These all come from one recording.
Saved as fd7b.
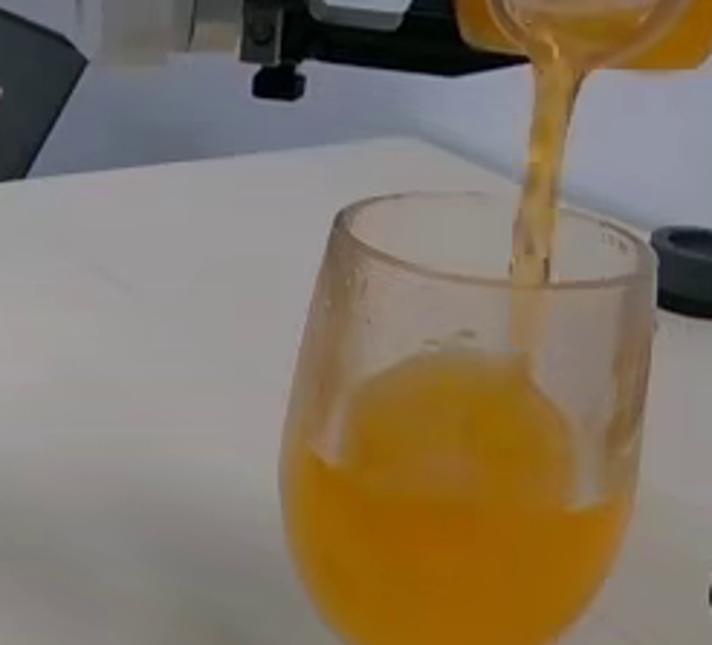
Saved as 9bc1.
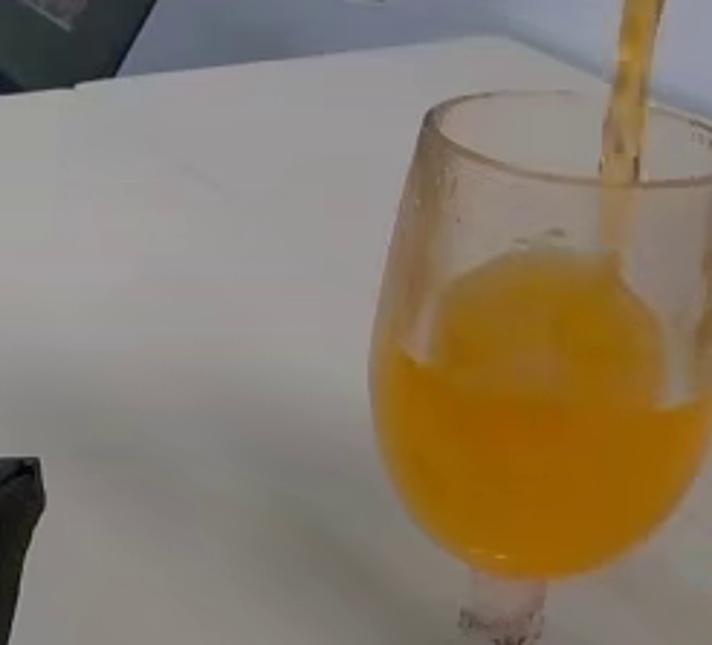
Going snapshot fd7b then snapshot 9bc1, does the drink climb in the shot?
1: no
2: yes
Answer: 2
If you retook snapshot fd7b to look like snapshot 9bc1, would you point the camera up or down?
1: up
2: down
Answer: 2
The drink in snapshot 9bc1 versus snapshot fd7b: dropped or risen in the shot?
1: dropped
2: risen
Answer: 2
